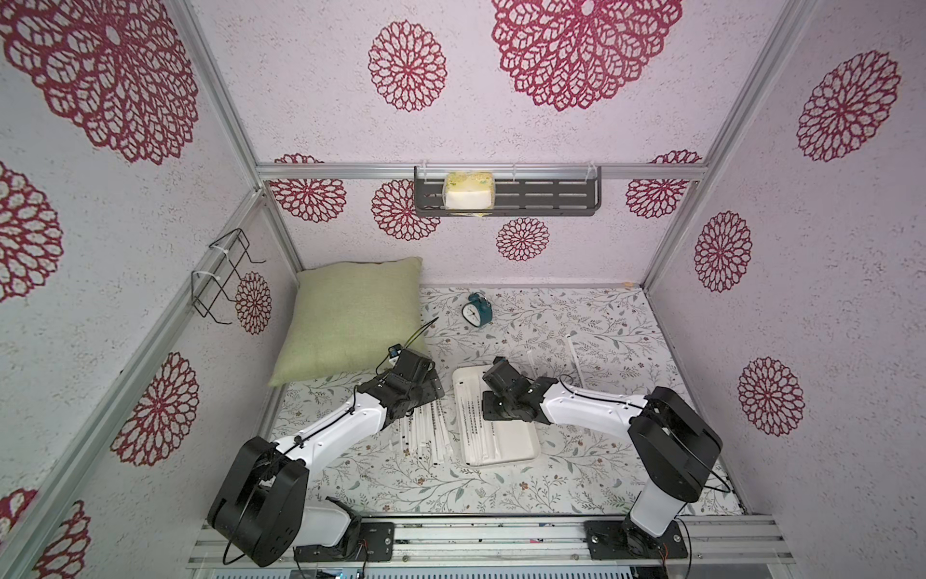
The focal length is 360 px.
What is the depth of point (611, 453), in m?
0.881
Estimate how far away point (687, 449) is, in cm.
48.3
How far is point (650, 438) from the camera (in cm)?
46.6
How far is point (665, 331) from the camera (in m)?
1.184
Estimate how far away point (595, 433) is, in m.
0.911
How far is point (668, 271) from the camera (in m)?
1.189
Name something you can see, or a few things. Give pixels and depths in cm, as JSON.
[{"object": "aluminium base rail", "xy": [717, 541], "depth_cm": 77.2}, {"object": "teal alarm clock", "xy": [478, 310], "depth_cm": 108.1}, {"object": "yellow sponge block", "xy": [469, 191], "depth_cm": 92.2}]
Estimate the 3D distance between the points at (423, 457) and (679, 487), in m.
0.557
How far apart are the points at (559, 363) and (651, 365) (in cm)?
26.4
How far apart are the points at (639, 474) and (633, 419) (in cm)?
46.0
